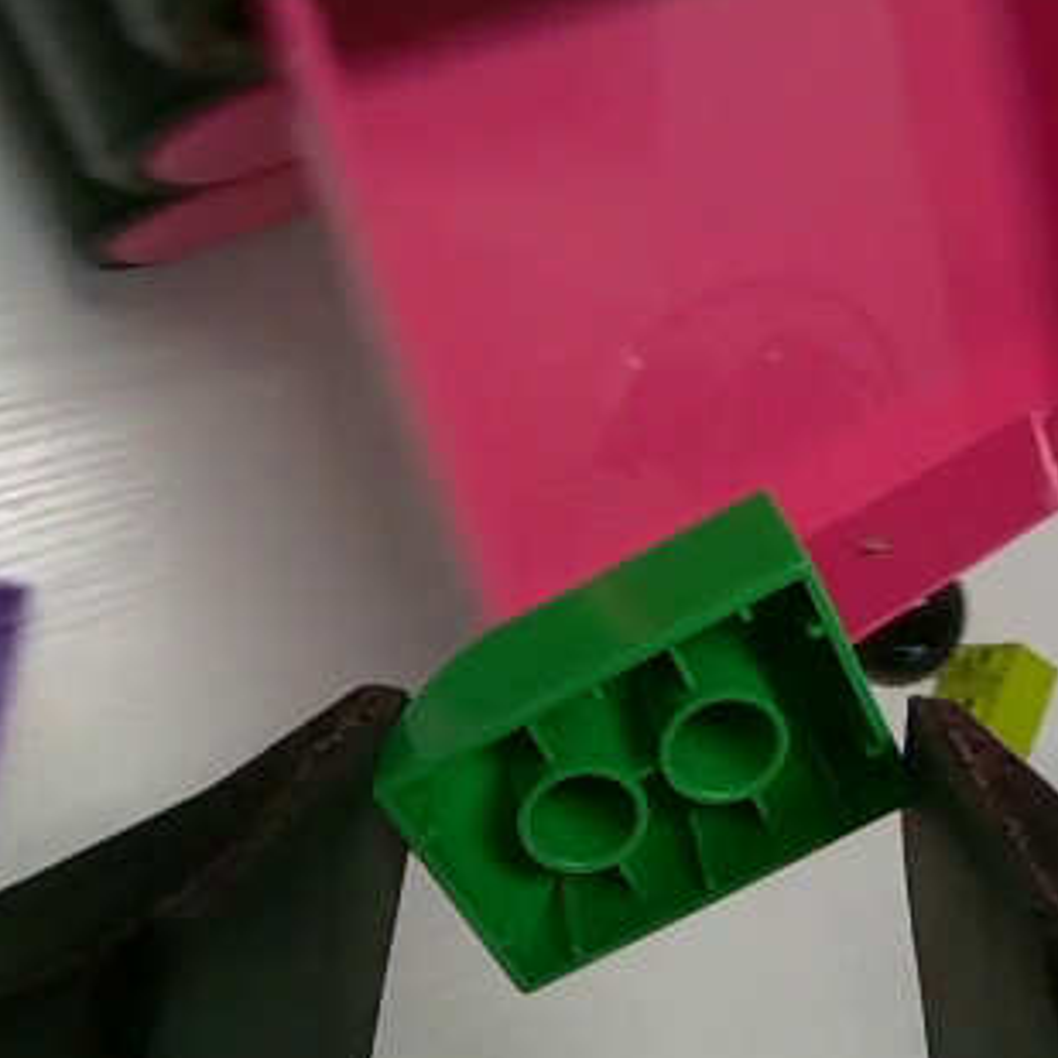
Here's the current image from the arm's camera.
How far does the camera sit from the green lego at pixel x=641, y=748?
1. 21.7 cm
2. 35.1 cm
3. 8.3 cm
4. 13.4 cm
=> 4. 13.4 cm
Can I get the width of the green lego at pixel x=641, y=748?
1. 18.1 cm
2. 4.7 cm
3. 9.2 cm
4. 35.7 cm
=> 2. 4.7 cm
